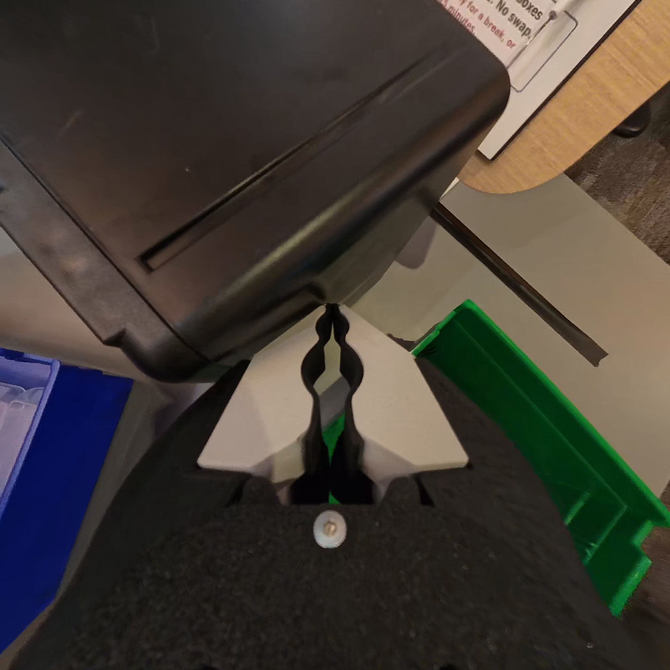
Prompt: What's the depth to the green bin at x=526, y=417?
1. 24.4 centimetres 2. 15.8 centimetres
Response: 1

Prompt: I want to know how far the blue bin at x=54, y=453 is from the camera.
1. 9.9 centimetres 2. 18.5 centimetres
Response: 2

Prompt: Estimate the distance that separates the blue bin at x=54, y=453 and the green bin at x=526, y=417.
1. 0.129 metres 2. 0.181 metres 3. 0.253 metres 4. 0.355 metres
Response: 4

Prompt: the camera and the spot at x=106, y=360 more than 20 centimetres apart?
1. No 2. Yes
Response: 2

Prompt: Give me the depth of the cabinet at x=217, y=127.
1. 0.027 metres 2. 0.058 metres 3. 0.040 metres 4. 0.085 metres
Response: 4

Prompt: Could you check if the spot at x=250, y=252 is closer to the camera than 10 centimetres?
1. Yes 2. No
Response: 1

